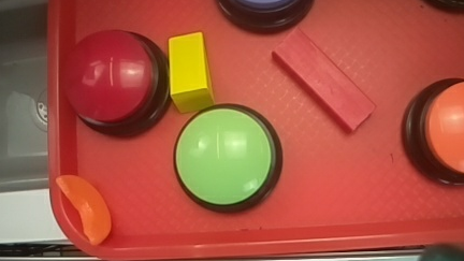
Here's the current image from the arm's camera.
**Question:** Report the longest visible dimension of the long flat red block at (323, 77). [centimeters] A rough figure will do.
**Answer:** 9 centimeters or so.

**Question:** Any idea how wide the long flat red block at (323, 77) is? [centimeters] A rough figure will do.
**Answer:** My estimate is 3 centimeters.

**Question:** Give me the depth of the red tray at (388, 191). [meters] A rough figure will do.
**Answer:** It's about 0.29 meters away.

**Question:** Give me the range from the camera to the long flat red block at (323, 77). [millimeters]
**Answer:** About 277 millimeters from the camera.

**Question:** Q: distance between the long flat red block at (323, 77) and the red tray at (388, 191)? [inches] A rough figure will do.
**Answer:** Around 4 inches, point to point.

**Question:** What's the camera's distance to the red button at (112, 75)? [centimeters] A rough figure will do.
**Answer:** About 26 centimeters.

